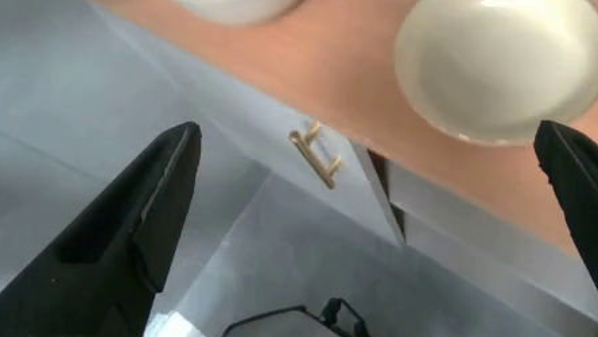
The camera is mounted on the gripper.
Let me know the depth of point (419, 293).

967 mm

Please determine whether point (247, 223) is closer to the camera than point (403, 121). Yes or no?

No

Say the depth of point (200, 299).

1118 mm

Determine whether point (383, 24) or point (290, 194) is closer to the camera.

Point (383, 24)

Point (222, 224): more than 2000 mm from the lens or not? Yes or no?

No

